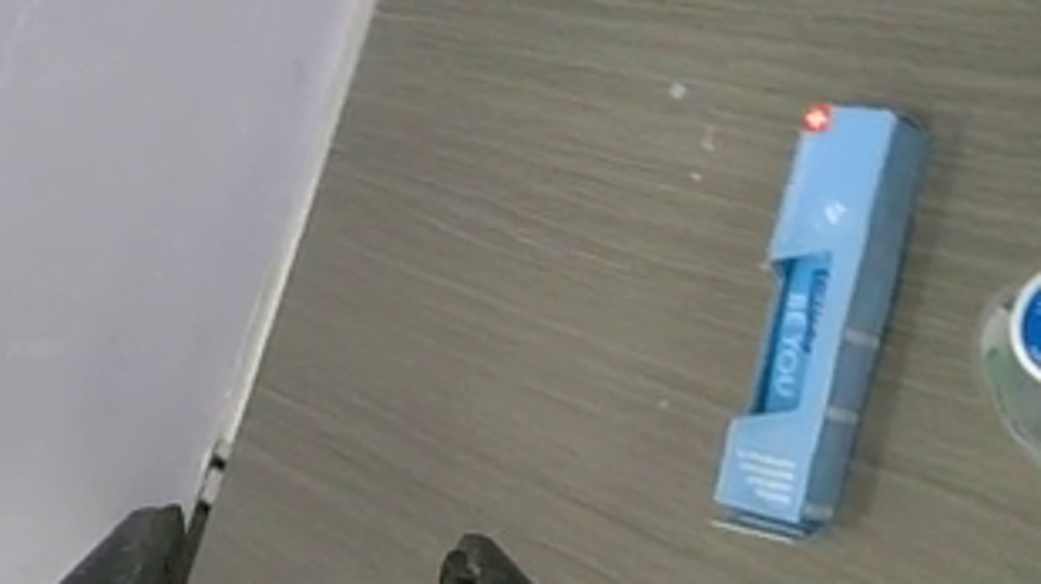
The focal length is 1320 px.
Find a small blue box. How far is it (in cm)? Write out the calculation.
Location: (817, 317)
Edges: (772, 530), (871, 109)
Size in the image = sqrt((871 - 772)**2 + (530 - 109)**2) = 432 px
True size ~ 16.4 cm
Depth = focal length * true size / size in the image = 1320 * 16.4 / 432 = 50.1 cm
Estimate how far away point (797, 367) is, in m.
0.508
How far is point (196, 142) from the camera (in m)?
0.790
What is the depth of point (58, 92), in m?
0.725
